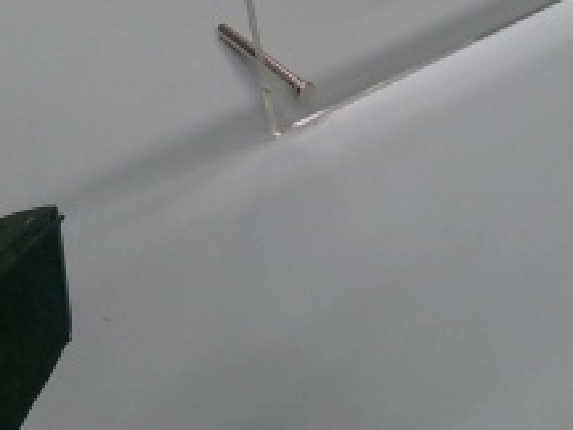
- Can you tell how far the surface at x=356, y=6 is from the camera? Roughly is fine. Say it as you would aloud.
- Twenty-seven centimetres.
- Tell me how far into the scene the surface at x=409, y=9 sits, measured from the camera. Roughly is fine. Say it as you would aloud.
- Twenty-seven centimetres.
- What depth would a depth sensor at the camera report for the surface at x=277, y=6? Roughly is fine. Say it as you would aloud.
- Twenty-seven centimetres.
- Depth of the surface at x=192, y=287 from the viewer? Roughly is fine. Say it as you would aloud.
- Eighteen centimetres.
- distance from camera to the surface at x=335, y=19? Roughly is fine. Say it as you would aloud.
- Twenty-six centimetres.
- What's the length of the vector from the surface at x=561, y=298 to the surface at x=192, y=287? Roughly is fine. Say it as you would aloud.
- Eleven centimetres.
